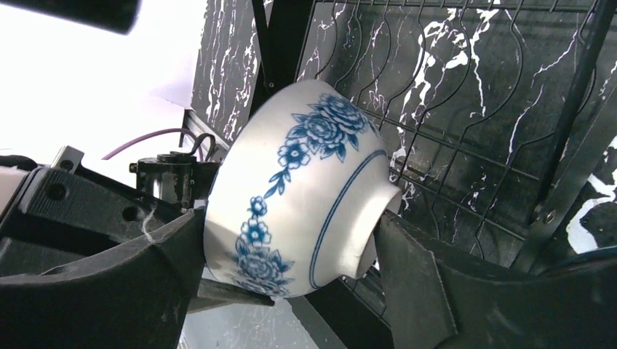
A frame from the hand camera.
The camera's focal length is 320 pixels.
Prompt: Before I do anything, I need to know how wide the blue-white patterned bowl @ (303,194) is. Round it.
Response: I'd say 7 cm.

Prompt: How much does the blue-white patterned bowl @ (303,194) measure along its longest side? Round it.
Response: around 9 cm

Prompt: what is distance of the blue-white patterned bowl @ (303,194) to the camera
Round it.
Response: 12 cm or so.

